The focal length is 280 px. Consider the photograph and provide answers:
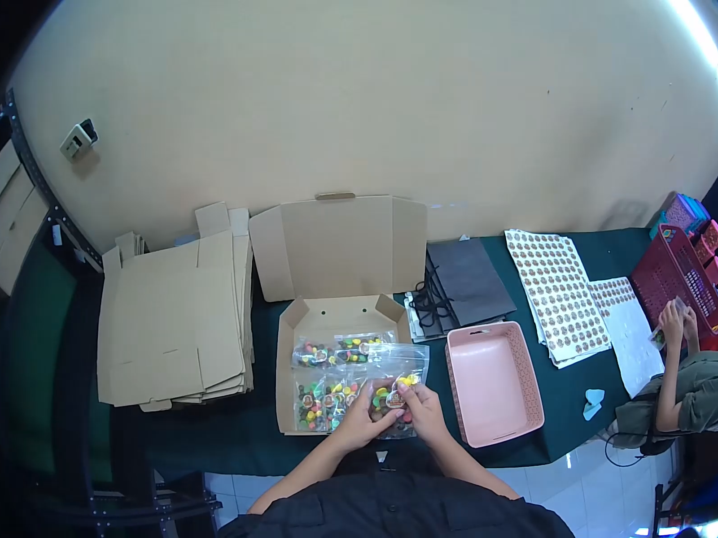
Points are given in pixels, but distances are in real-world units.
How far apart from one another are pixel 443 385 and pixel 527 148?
0.769 m

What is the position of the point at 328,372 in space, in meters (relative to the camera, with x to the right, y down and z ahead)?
(-0.085, 0.270, 0.687)

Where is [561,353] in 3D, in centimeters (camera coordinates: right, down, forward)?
(61.8, 26.5, 65.0)

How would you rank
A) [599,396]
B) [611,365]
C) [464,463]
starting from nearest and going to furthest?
[464,463] → [599,396] → [611,365]

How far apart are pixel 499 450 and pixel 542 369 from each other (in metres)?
0.272

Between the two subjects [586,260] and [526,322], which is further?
[586,260]

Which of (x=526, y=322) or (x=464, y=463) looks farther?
(x=526, y=322)

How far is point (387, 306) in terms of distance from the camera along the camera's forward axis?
2.508ft

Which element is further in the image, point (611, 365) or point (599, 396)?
point (611, 365)

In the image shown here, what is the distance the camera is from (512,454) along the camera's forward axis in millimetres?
498

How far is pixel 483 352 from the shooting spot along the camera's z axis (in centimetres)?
67.9

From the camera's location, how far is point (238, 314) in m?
0.542

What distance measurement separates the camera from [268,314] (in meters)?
0.790

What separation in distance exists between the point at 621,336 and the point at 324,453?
1089 millimetres

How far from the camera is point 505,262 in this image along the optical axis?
86.2 cm

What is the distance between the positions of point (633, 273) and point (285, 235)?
1609mm

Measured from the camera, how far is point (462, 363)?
63.2 cm

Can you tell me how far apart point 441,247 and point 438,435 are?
64.0 cm

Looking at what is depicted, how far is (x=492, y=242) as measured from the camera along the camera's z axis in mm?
912

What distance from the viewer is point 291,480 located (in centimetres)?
34.1

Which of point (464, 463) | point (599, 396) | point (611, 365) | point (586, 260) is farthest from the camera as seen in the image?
point (586, 260)

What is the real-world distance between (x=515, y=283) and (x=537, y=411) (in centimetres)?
42.5

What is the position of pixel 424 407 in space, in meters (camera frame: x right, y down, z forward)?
(0.097, 0.215, 0.379)
